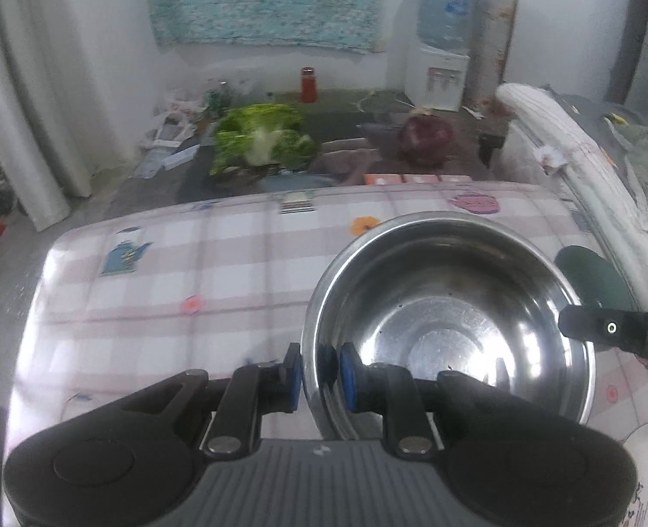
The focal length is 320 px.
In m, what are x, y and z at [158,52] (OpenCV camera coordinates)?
(-0.947, -1.235, 1.400)

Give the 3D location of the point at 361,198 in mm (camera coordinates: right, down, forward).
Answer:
(46, -80, 391)

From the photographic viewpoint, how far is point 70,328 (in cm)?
27.6

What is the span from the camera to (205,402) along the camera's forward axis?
3.28 inches

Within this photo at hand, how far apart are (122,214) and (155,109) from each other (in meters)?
0.78

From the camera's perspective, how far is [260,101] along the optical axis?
1.52 meters

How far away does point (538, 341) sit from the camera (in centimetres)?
16.3

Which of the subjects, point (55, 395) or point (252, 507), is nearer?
point (252, 507)

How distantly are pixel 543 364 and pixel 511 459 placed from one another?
0.14 metres

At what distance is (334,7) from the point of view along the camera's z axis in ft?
4.41

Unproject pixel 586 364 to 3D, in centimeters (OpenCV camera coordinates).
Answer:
(14.7, 5.4, 13.0)

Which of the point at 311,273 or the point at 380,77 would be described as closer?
the point at 311,273

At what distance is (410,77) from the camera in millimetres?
1618

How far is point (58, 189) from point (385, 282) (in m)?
1.57

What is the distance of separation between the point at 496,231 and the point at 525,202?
11.55 inches

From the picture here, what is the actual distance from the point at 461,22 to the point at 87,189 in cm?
203.2

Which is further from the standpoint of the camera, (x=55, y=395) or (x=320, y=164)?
(x=320, y=164)

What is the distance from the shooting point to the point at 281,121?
473 mm

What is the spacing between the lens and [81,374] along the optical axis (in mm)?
244

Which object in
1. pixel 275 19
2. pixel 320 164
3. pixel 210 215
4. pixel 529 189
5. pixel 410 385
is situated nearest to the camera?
pixel 410 385

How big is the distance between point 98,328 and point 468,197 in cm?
47.2

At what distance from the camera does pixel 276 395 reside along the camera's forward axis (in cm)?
9.5

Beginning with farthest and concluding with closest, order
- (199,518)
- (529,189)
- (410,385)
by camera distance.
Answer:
(529,189) > (410,385) > (199,518)
